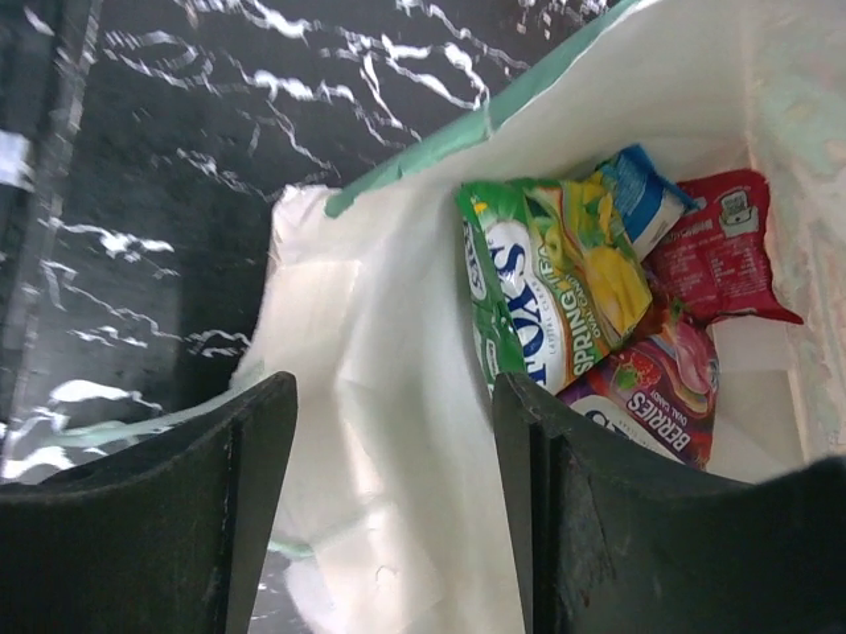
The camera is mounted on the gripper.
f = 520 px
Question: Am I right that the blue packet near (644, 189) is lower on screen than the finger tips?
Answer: No.

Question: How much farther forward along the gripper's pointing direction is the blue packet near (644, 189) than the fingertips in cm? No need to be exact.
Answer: ~16 cm.

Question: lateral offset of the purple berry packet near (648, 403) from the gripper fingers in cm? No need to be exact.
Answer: Right by 13 cm.

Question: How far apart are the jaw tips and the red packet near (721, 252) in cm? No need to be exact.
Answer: ~25 cm.

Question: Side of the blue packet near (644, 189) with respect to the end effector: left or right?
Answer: Right.

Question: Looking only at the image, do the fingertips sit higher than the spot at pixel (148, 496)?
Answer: Yes.

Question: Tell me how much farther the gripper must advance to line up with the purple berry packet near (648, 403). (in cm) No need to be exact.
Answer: ~6 cm.

